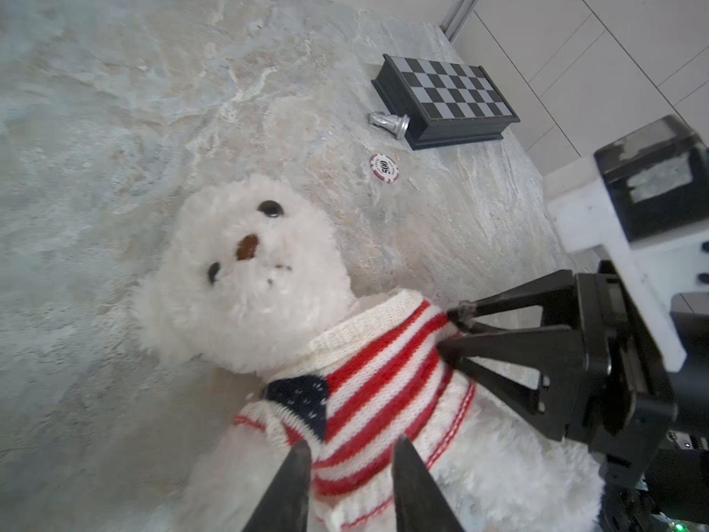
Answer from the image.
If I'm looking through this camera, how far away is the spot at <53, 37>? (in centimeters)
Roughly 26.9 cm from the viewpoint.
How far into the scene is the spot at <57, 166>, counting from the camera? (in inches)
Roughly 8.8 in from the viewpoint.
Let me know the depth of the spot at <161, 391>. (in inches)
It's about 7.5 in away.
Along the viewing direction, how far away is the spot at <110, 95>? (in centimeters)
I'd estimate 26.9 cm.
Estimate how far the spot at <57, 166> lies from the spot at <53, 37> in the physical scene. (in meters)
They're about 0.133 m apart.
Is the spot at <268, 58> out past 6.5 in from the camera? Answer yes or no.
Yes
